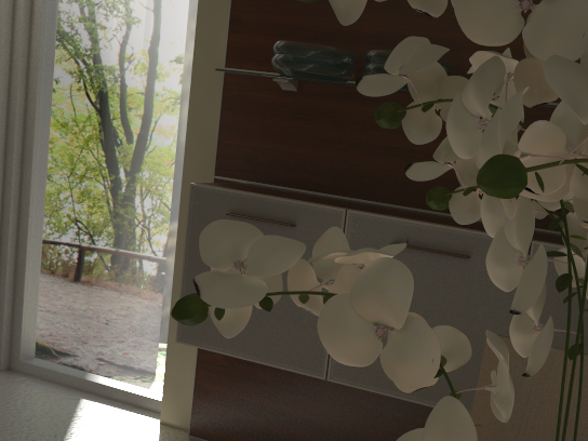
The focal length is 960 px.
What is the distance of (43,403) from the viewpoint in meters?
4.08

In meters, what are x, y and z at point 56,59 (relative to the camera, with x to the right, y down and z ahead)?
(-1.02, -0.69, 4.34)

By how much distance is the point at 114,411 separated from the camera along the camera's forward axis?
4.07 metres

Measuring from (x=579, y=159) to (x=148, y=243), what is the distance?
390 centimetres

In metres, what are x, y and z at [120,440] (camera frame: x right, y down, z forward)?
(-0.67, 0.85, 3.73)

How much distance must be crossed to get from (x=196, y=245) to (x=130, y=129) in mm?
969

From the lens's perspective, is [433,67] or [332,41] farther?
[332,41]

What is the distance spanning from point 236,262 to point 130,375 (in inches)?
156

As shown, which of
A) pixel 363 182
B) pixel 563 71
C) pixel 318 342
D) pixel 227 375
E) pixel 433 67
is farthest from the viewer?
pixel 227 375

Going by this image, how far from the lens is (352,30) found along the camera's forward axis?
342cm

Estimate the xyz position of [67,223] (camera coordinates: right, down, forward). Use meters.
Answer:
(-0.99, 0.02, 4.34)

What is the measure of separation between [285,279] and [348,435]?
2.28 ft

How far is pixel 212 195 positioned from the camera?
3330 millimetres

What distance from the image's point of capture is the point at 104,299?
426 centimetres

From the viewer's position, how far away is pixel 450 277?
9.49ft

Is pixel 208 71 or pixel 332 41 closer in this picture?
pixel 332 41

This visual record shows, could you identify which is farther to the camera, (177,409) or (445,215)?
(177,409)

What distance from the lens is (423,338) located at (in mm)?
336

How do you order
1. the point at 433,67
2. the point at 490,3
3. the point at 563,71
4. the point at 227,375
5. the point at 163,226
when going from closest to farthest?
the point at 563,71 < the point at 490,3 < the point at 433,67 < the point at 227,375 < the point at 163,226

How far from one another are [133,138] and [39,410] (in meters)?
1.19

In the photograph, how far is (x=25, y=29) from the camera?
4355 millimetres

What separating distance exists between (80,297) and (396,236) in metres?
1.86

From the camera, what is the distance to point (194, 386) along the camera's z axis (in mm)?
3825
